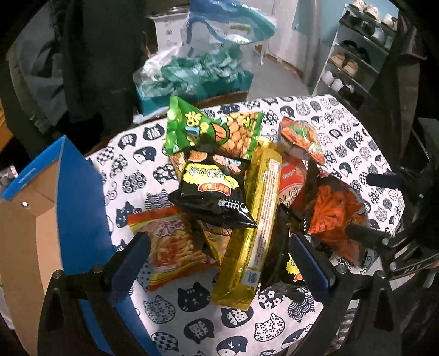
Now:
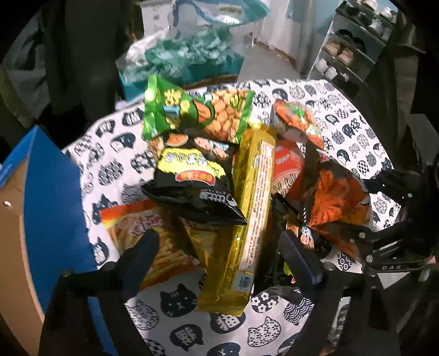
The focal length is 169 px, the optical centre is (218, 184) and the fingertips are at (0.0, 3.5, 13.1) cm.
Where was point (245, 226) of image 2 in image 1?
[254, 230]
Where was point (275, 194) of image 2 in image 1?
[280, 204]
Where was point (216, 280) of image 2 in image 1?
[228, 276]
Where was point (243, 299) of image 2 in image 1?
[250, 293]
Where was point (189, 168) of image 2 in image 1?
[209, 180]
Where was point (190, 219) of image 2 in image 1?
[209, 224]
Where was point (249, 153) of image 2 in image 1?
[259, 168]
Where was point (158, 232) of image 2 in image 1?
[180, 234]
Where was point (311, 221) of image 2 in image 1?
[310, 230]
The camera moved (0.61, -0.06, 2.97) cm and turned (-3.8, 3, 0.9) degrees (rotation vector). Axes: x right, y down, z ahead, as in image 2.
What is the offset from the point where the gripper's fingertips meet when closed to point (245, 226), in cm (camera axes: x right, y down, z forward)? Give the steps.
In image 1: (254, 230)
Lens distortion: small
With the camera's turn undone = (254, 230) rotated by (3.8, -3, -0.9) degrees = (245, 217)
Parallax in y = 217 - 226 = -9 px, too small to triangulate
Depth by eye ≈ 13.9 cm
Right of the camera = (x - centre x) · depth / focal length = (245 - 218) · 13.9 / 169 = 2.2 cm
Down from the camera = (y - centre y) · depth / focal length = (226 - 184) · 13.9 / 169 = 3.5 cm
From the fingertips = (right, down, depth) - fingertips = (2.2, 3.5, 13.9) - (0.0, 3.5, 13.1) = (2.2, 0.0, 0.8) cm
Would the fingertips close on that exact spot? maybe
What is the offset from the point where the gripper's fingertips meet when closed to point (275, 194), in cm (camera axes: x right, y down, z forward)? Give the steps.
In image 1: (280, 204)
Lens distortion: small
With the camera's turn undone = (280, 204) rotated by (3.8, -3, -0.9) degrees = (270, 192)
Parallax in x = 270 - 275 = -5 px, too small to triangulate
Depth by eye ≈ 17.3 cm
Right of the camera ≈ 6.2 cm
Down from the camera ≈ 1.0 cm
From the fingertips = (right, down, depth) - fingertips = (6.2, 1.0, 17.3) - (0.0, 3.5, 13.1) = (6.2, -2.5, 4.2) cm
Would the fingertips close on that exact spot? no
